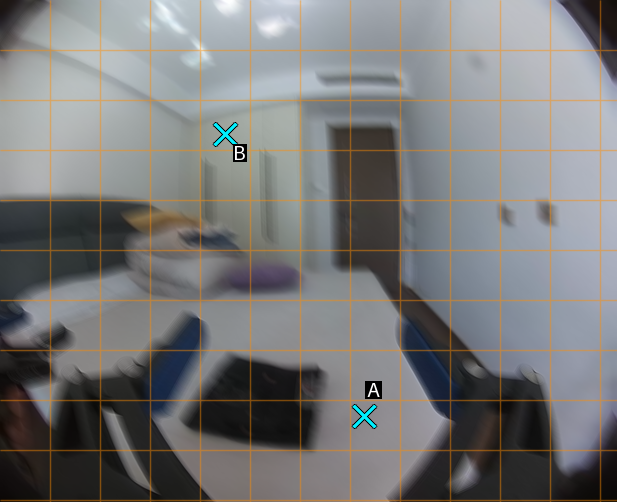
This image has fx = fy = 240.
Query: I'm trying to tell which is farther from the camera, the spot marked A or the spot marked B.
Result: The spot marked B
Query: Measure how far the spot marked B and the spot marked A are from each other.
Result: Roughly 3.61 metres
